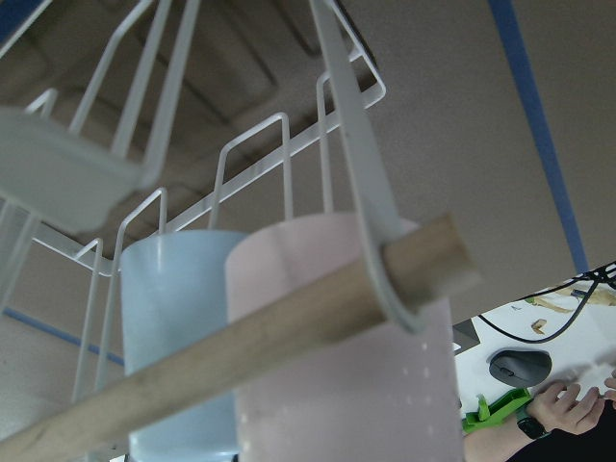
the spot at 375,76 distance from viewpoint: 22.2 cm
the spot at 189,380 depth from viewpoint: 9.7 cm
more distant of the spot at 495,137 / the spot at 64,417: the spot at 495,137
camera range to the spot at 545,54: 23.7 cm
